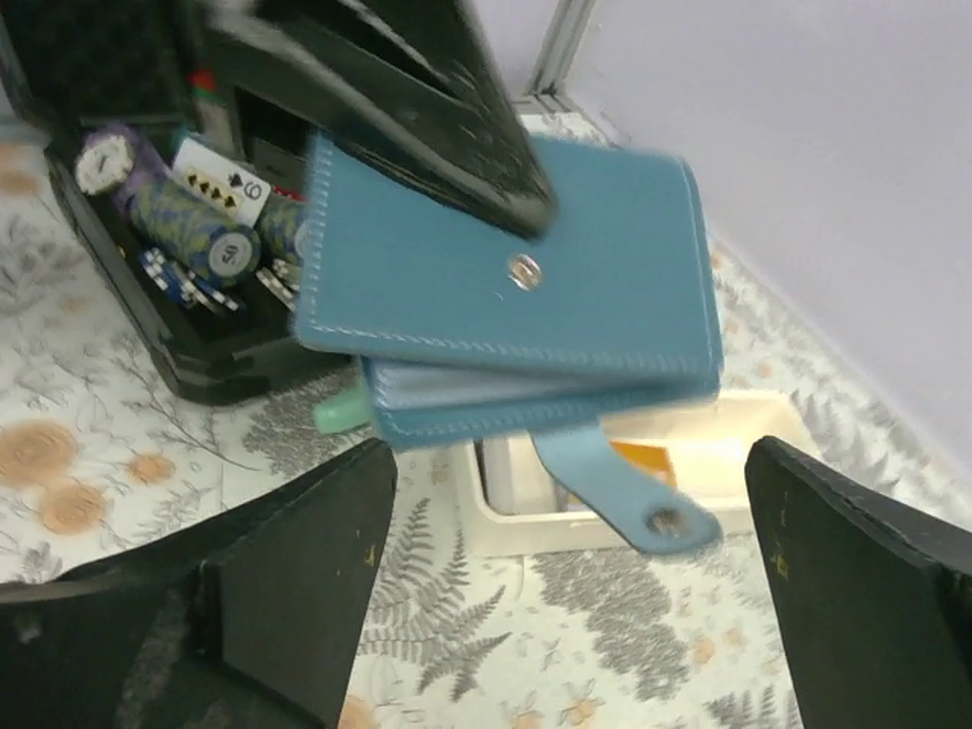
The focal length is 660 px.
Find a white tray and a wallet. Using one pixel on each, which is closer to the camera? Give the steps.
White tray: at (515, 523), depth ~ 35.8 cm
Wallet: at (515, 333), depth ~ 15.4 cm
Depths: 15.4 < 35.8
Closer: wallet
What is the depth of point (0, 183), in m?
0.44
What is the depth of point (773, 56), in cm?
67.9
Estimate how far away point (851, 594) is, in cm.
9.5
